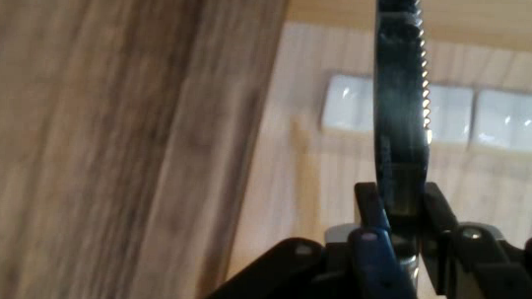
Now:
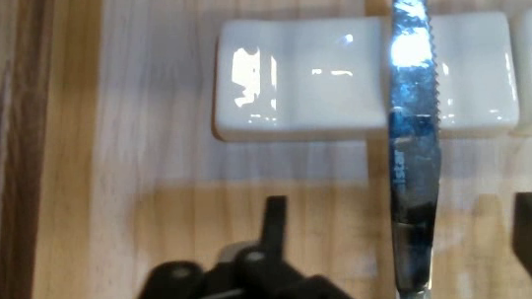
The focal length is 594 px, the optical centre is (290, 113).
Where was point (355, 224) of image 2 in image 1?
hidden
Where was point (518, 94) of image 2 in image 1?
[471, 129]
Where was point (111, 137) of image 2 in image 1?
[269, 124]
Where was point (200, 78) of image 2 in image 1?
[316, 101]
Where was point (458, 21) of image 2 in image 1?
[447, 90]
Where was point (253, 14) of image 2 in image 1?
[347, 73]
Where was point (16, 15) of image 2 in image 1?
[265, 64]
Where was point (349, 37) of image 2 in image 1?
hidden
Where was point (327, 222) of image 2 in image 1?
[368, 180]
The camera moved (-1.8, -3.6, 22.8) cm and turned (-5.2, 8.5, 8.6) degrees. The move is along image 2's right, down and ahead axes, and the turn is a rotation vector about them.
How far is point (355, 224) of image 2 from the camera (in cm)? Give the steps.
Match in image 1: hidden, so can't triangulate
Estimated depth ≈ 22.2 cm
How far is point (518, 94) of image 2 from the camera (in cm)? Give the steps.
Match in image 1: (471, 129)
Lens distortion: small
Corrected for the turn = (471, 129) rotated by (5.2, -8.5, -8.6) degrees = (375, 56)
Shift in x = 375 − 518 = -143 px
Pixels from centre = 375 − 290 = 85 px
Depth = (focal length × move right − pixels from centre × move ahead) ÷ shift = (594 × (-1.8) − 85 × 22.8) ÷ (-143) = (-1069.2 − 1938) ÷ (-143) = -3007.2 ÷ (-143) = 21.0 cm
